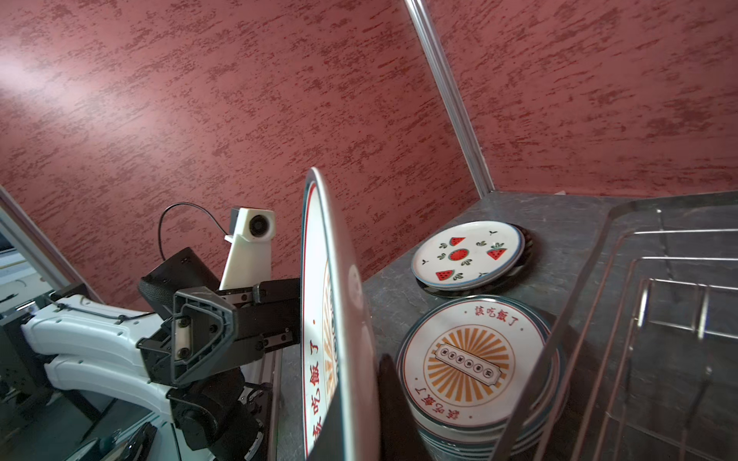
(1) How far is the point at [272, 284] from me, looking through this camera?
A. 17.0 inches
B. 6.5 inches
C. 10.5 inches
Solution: C
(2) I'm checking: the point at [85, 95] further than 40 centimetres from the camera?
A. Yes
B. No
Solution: A
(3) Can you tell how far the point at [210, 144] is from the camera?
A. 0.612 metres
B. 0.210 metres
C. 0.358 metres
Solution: A
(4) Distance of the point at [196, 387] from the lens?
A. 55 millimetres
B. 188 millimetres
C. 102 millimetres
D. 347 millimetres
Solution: D
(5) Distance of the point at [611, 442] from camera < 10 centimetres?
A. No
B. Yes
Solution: A
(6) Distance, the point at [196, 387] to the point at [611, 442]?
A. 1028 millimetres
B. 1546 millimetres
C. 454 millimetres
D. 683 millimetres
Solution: C
